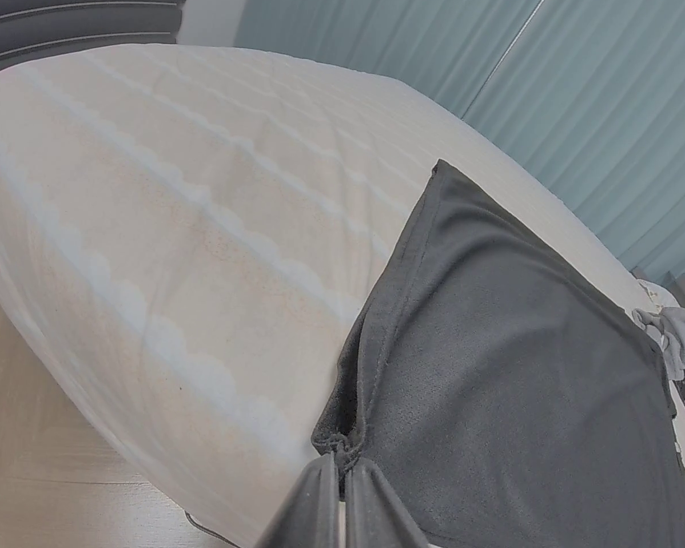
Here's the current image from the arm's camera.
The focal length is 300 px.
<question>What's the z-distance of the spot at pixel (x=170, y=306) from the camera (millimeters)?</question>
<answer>The photo places the spot at pixel (x=170, y=306) at a depth of 126 mm.</answer>
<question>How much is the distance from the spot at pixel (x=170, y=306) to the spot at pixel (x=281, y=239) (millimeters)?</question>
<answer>The spot at pixel (x=281, y=239) lies at a distance from the spot at pixel (x=170, y=306) of about 78 mm.</answer>
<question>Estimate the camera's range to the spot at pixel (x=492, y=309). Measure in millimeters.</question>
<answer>The scene depth at the spot at pixel (x=492, y=309) is 214 mm.</answer>
